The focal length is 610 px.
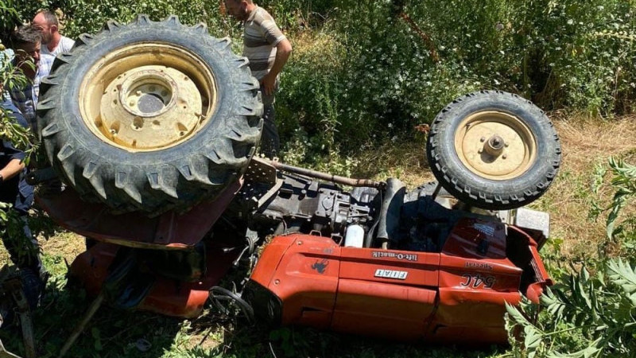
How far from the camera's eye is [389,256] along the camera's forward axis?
11.1 ft

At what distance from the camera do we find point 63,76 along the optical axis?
3.11 m

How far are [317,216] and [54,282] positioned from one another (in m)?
2.01

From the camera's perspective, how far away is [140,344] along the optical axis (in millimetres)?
3879

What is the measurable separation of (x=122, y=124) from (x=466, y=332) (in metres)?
2.20

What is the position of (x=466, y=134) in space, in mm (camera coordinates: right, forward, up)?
(849, 3514, 253)

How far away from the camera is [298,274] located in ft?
11.3

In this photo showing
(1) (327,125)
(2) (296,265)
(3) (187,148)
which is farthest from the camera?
(1) (327,125)

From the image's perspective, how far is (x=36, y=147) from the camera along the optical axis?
9.98 ft

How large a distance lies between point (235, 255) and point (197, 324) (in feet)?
1.70

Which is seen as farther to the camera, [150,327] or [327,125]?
[327,125]

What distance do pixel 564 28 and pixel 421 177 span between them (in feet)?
6.41

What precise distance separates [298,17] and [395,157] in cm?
250

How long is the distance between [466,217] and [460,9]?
10.2ft

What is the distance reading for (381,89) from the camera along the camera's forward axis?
221 inches

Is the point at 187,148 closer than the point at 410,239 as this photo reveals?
Yes

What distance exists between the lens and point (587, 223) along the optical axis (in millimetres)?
4801

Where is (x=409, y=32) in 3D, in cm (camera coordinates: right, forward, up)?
(85, 572, 137)

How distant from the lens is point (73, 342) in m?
3.68

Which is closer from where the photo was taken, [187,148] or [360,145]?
[187,148]

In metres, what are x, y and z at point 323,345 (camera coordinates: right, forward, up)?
(0.03, 3.75, -1.02)

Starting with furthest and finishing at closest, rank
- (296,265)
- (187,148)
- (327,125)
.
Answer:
(327,125)
(296,265)
(187,148)

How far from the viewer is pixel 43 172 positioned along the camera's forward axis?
3.23m
